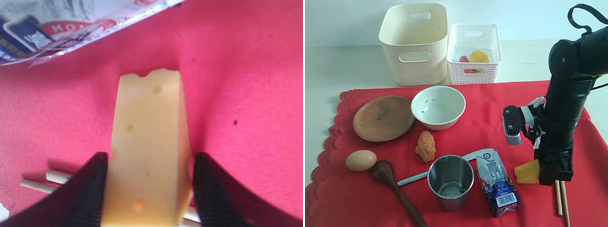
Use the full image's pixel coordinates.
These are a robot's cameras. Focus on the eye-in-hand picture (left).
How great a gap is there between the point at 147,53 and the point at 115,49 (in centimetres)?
1.7

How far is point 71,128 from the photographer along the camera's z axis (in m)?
0.143

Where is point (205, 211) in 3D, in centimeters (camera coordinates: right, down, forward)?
(2.3, 4.6, 10.0)

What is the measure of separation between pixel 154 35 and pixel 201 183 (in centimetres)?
7.2

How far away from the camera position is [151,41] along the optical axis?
0.115 metres

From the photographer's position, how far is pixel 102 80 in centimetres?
12.8

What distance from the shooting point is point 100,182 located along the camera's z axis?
0.099 meters

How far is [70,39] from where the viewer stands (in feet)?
0.315

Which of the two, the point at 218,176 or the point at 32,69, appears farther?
the point at 32,69

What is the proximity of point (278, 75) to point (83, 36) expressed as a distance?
0.287ft

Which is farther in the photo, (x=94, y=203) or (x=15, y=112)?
(x=15, y=112)

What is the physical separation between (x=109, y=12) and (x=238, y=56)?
61 mm

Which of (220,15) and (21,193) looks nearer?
(220,15)

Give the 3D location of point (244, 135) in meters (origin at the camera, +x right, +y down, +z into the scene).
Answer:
(0.047, 0.016, 0.118)

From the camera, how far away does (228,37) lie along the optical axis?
10.6 centimetres

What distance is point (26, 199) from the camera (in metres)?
0.172

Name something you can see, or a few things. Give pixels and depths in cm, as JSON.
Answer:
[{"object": "cheese wedge", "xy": [148, 137], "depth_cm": 10.6}, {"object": "chopsticks", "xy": [39, 185], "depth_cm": 16.2}]

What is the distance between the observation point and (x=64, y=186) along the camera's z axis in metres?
0.083
